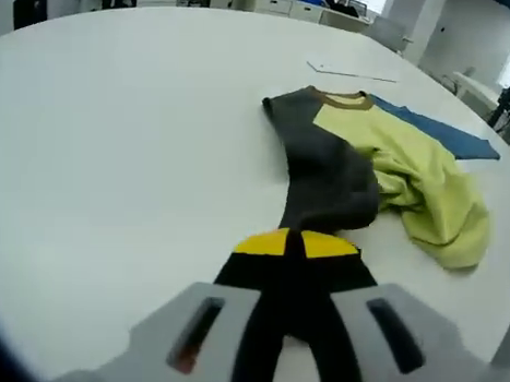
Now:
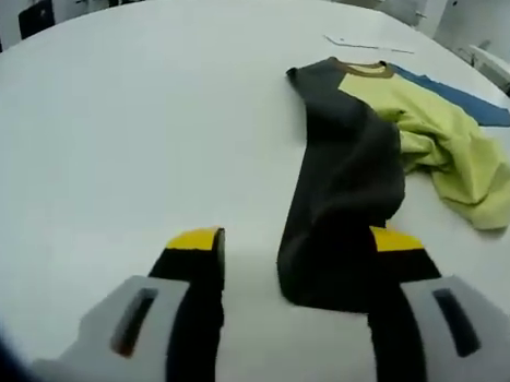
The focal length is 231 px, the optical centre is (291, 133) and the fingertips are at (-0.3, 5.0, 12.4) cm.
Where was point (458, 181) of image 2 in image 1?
[429, 221]
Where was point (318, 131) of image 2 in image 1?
[297, 167]
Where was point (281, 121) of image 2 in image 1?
[257, 151]
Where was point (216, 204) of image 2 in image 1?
[197, 225]
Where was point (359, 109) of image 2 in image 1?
[335, 145]
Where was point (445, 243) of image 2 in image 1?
[410, 282]
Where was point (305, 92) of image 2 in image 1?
[280, 124]
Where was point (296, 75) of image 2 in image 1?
[271, 106]
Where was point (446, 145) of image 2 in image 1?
[418, 186]
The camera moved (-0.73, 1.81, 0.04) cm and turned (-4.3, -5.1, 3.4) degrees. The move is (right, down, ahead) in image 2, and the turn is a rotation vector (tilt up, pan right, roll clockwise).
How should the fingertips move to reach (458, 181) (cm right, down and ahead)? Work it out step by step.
In image 1: (429, 221)
Lens distortion: too large to triangulate
Depth ~ 18.6 cm
Right of the camera ~ 16.9 cm
Down from the camera ~ 4.9 cm
From the fingertips = (right, down, depth) - fingertips = (16.9, 4.9, 18.6) - (-0.3, 5.0, 12.4) = (17.2, -0.1, 6.2) cm
If I closed now, would that point be between the fingertips? no
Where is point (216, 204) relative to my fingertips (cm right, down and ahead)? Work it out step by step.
In image 1: (197, 225)
Lens distortion: too large to triangulate
Depth ~ 15.7 cm
Right of the camera ~ -5.5 cm
Down from the camera ~ 5.2 cm
From the fingertips = (right, down, depth) - fingertips = (-5.5, 5.2, 15.7) - (-0.3, 5.0, 12.4) = (-5.2, 0.2, 3.3) cm
If I closed now, would that point be between the fingertips? no
